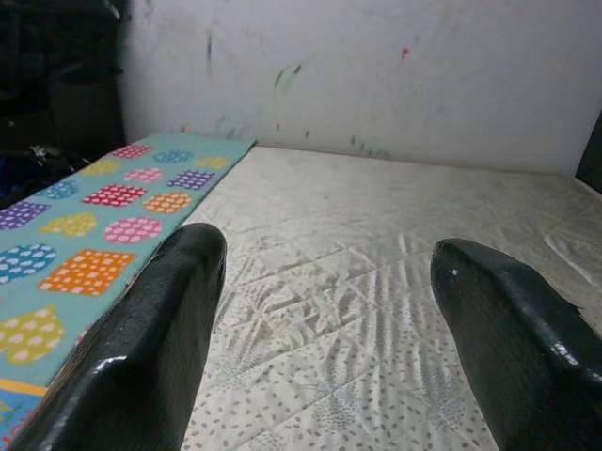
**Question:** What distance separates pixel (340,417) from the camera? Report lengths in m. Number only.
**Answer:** 0.492

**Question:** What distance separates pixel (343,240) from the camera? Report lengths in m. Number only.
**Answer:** 0.888

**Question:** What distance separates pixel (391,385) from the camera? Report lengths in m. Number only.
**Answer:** 0.540

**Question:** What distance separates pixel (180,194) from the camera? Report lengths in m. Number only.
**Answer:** 1.033

